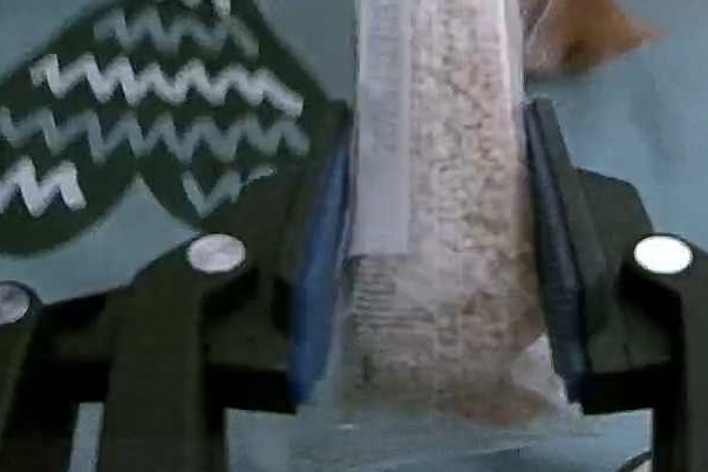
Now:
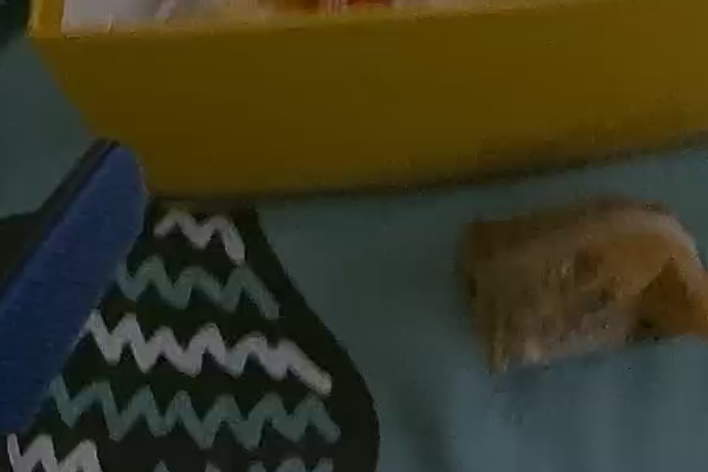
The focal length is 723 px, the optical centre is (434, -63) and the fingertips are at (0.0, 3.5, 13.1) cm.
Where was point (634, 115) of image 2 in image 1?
out of view
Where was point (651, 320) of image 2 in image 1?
[579, 41]
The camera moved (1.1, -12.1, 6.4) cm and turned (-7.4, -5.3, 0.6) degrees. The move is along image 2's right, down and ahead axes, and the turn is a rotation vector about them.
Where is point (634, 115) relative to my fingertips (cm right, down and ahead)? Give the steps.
Match in image 1: out of view, so can't triangulate
Depth by eye ≈ 22.1 cm
Right of the camera ≈ 6.4 cm
Down from the camera ≈ 5.7 cm
Offset = (right, down, depth) − fingertips = (6.4, 5.7, 22.1) − (0.0, 3.5, 13.1) = (6.4, 2.2, 9.0) cm
If I closed now, would that point be between the fingertips? no
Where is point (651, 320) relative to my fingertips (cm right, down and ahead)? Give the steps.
Match in image 1: (579, 41)
Lens distortion: too large to triangulate
Depth by eye ≈ 20.3 cm
Right of the camera ≈ 7.0 cm
Down from the camera ≈ 12.4 cm
Offset = (right, down, depth) − fingertips = (7.0, 12.4, 20.3) − (0.0, 3.5, 13.1) = (7.0, 8.9, 7.2) cm
If I closed now, would that point be between the fingertips? no
